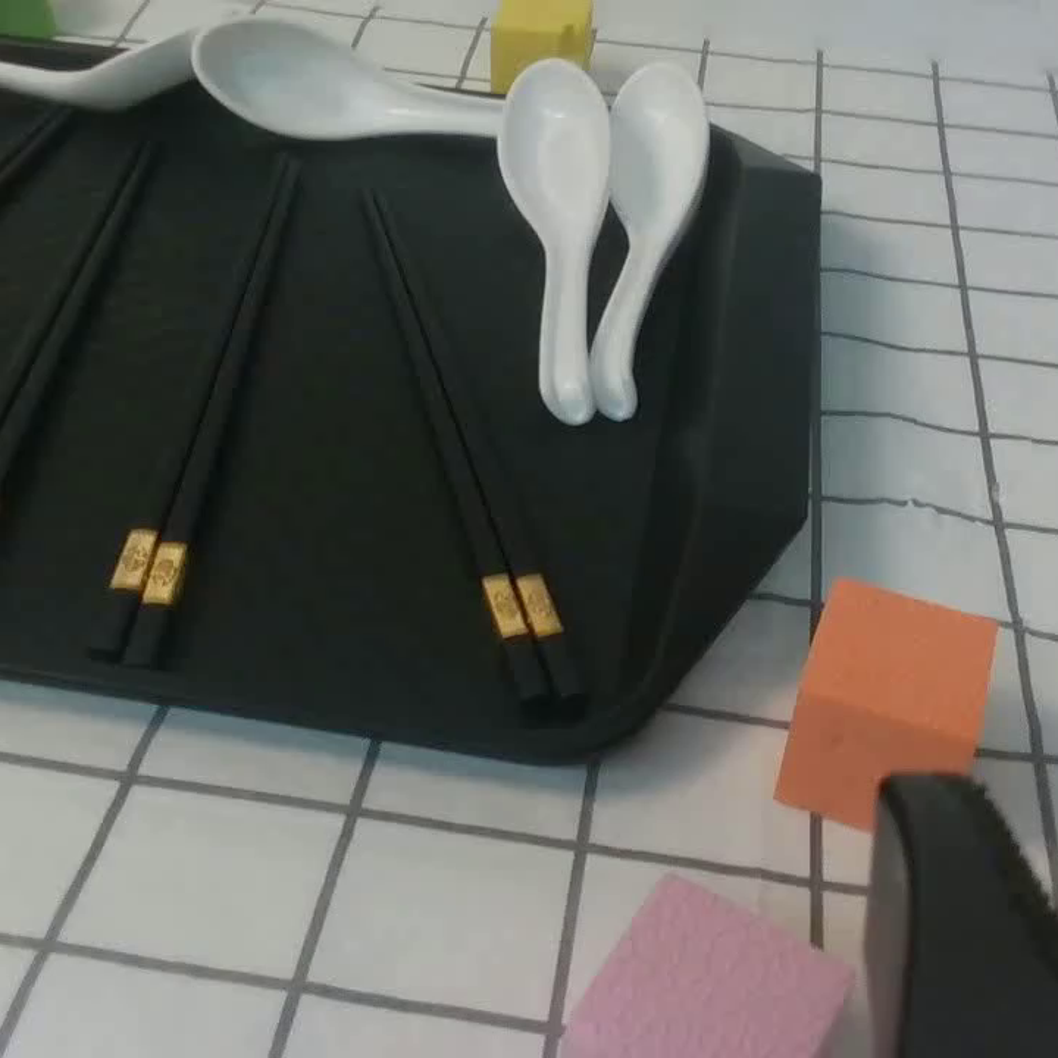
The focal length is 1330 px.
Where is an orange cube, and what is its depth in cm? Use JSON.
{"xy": [880, 700], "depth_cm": 26.3}
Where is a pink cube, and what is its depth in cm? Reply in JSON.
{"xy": [704, 976], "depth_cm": 23.5}
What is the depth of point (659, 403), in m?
0.389
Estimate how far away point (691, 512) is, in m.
0.323
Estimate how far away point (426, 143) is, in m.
0.508
